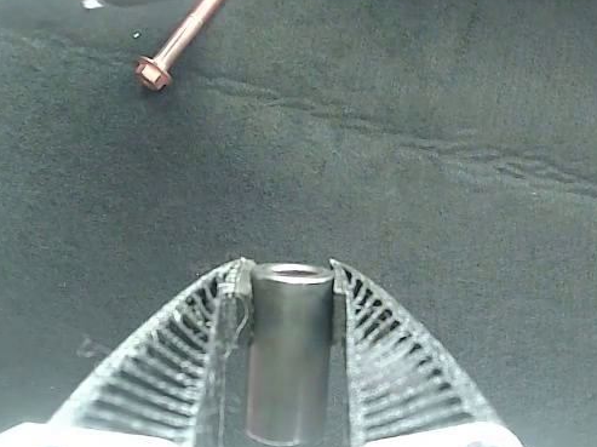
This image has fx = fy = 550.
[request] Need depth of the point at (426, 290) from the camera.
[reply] 326 millimetres
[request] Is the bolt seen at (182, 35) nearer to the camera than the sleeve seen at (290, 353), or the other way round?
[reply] the sleeve
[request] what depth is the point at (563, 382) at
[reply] 330 millimetres
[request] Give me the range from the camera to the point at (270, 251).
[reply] 315 millimetres
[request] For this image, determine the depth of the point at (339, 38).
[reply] 338 millimetres
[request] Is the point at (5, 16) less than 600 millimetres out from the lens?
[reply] yes
